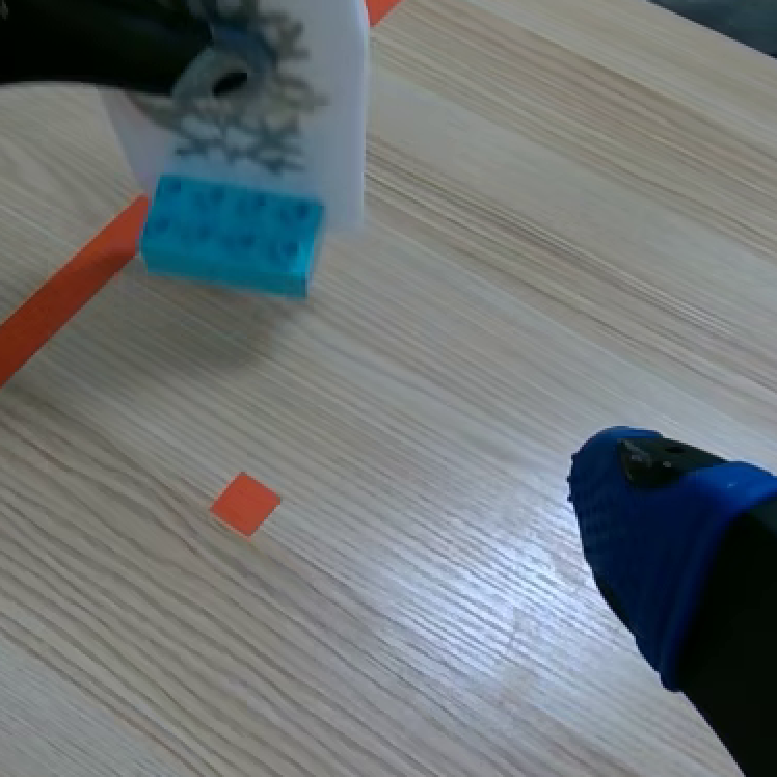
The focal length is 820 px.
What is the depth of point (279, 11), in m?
0.231
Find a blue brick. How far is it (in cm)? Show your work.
Pixel: (210, 231)
Edges: (146, 221), (317, 251)
Size in the image = sqrt((317 - 146)^2 + (251 - 221)^2) = 174 px
True size: about 6.5 cm
Depth = focal length * true size / size in the image = 820 * 6.5 / 174 = 30.6 cm
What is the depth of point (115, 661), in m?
0.275
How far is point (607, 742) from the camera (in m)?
0.281
